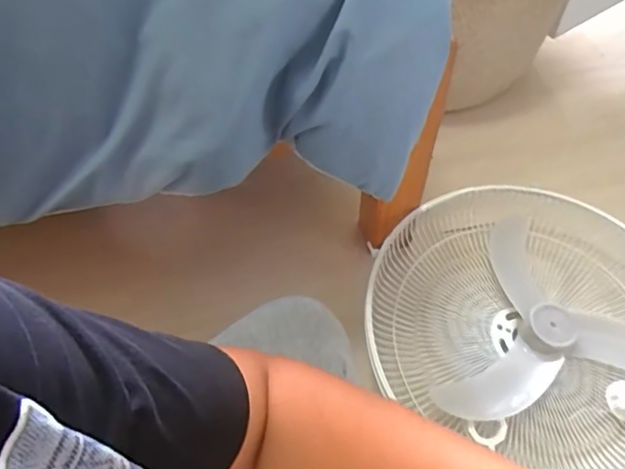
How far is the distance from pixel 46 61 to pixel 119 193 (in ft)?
0.43

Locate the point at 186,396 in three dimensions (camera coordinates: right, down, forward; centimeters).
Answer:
(-6.0, 7.8, 27.4)

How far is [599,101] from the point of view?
39.59 inches

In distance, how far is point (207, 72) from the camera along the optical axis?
1.434 ft

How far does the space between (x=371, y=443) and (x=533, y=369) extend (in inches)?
16.77

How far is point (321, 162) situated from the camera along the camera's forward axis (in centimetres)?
53.8

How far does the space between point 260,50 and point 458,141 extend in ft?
1.97

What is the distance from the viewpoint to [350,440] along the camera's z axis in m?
0.30

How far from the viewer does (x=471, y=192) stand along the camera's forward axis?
78.7 cm

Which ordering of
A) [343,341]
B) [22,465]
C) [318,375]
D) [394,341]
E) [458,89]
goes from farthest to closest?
1. [458,89]
2. [394,341]
3. [343,341]
4. [318,375]
5. [22,465]

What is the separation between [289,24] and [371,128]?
0.12m

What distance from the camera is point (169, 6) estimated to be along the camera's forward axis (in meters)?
0.43

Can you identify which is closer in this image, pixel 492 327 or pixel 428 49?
pixel 428 49

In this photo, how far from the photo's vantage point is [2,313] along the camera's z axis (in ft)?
0.70

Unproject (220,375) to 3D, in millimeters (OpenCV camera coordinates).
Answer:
(-49, 76, 304)

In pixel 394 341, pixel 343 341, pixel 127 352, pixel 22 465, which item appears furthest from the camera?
pixel 394 341

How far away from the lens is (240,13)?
1.400 feet

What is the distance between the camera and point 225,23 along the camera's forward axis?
1.400 feet

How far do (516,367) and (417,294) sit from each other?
0.16 metres

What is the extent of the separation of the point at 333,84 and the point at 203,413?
297 millimetres

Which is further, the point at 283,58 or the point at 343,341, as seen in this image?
the point at 343,341

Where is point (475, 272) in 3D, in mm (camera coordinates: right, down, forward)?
(242, 54, 793)

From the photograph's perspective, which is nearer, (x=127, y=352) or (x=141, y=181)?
(x=127, y=352)
